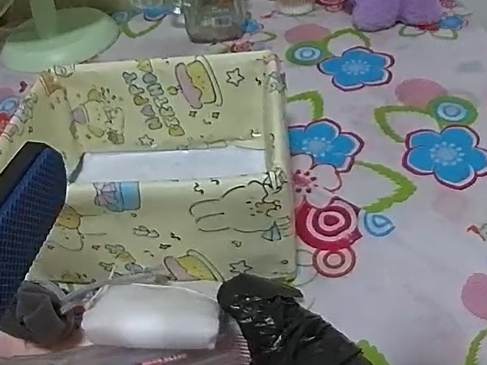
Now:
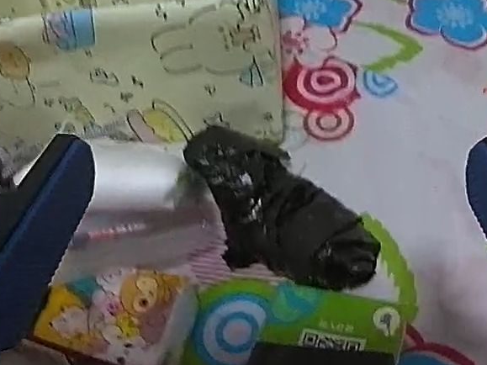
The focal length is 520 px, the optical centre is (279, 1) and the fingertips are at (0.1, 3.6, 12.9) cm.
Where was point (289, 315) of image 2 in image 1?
out of view
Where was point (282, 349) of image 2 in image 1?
out of view
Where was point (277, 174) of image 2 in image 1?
[293, 312]
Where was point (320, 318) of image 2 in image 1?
out of view
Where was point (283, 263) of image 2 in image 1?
out of view
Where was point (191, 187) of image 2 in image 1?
[223, 324]
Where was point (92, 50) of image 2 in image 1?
[137, 213]
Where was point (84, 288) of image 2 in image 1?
out of view
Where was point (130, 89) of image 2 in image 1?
[169, 241]
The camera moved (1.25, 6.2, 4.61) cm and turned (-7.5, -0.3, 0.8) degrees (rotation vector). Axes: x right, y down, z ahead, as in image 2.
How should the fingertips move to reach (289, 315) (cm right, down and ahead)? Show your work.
Match in image 1: out of view, so can't triangulate
Estimated depth ~ 16.8 cm
Right of the camera ~ 0.4 cm
Down from the camera ~ 11.7 cm
Offset = (right, down, depth) - fingertips = (0.4, 11.7, 16.8) - (0.1, 3.6, 12.9) = (0.3, 8.1, 3.9) cm
Would the fingertips close on that exact spot? no
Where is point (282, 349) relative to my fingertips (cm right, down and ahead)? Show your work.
Match in image 1: out of view, so can't triangulate
Estimated depth ~ 15.5 cm
Right of the camera ~ 0.1 cm
Down from the camera ~ 12.4 cm
Offset = (right, down, depth) - fingertips = (0.1, 12.4, 15.5) - (0.1, 3.6, 12.9) = (0.0, 8.8, 2.6) cm
Would the fingertips close on that exact spot? no
